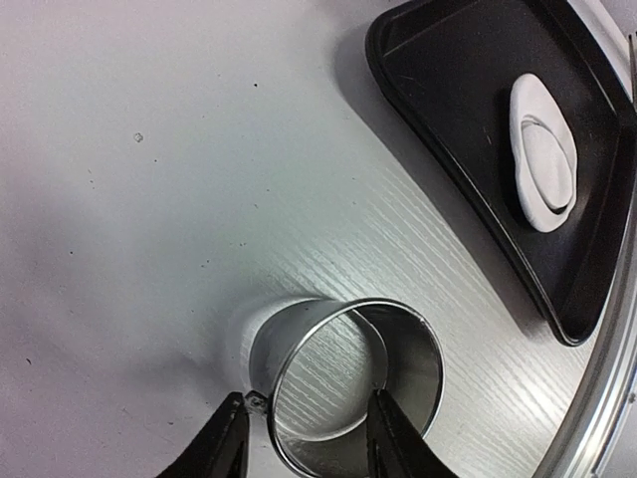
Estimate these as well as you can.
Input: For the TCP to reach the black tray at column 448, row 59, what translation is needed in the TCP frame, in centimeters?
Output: 9.2 cm to the right; 11.0 cm up; 16.0 cm forward.
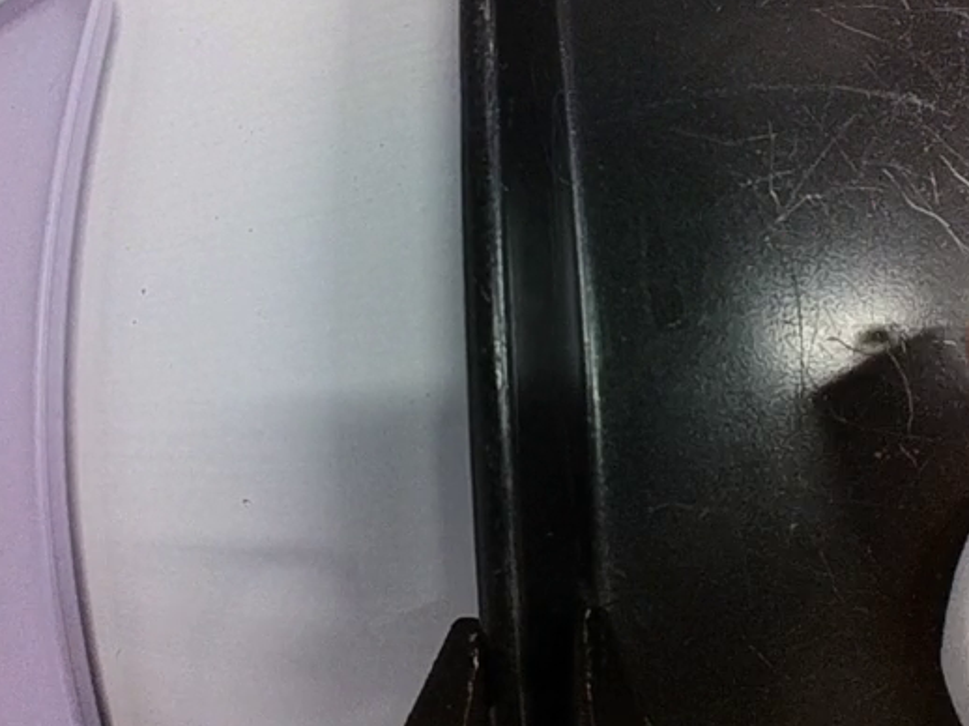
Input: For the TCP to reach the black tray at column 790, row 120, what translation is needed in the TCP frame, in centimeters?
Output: 4.8 cm to the right; 7.4 cm up; 4.9 cm forward.
